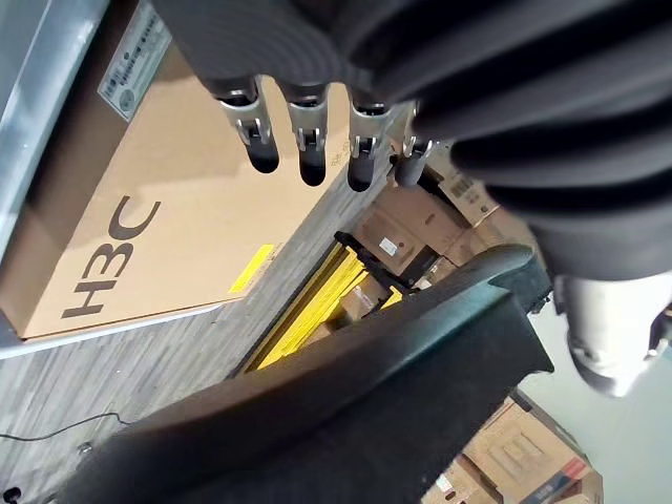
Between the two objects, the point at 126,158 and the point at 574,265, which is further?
the point at 126,158

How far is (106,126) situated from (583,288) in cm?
32.4

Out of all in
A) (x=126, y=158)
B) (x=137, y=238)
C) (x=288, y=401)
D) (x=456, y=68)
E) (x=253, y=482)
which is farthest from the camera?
(x=137, y=238)

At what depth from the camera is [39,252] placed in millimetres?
289

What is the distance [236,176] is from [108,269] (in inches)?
6.10

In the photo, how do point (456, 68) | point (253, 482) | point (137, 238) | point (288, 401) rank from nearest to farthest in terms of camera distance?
point (456, 68)
point (253, 482)
point (288, 401)
point (137, 238)

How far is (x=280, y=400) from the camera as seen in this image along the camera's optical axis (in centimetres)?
11.0

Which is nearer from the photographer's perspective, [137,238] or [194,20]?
[194,20]

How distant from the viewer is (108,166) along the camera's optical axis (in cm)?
26.0

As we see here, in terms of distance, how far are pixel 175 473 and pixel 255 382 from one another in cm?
3.7

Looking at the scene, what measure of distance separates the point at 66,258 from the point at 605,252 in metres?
0.366

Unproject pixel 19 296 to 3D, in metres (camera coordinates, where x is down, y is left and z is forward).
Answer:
(0.025, 0.301, 0.303)

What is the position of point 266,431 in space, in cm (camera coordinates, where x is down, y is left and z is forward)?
(4.9, 2.4, 9.9)

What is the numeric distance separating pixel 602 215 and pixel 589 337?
9.1 cm

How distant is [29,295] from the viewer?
29.9cm

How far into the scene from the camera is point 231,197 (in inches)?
14.65

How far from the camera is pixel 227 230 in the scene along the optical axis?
0.407 m

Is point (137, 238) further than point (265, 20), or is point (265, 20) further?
point (137, 238)

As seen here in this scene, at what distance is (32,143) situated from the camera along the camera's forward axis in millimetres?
268

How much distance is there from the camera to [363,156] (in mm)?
151

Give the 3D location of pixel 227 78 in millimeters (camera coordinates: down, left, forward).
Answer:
(-47, 28, 80)

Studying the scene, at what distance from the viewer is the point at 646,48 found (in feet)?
0.124
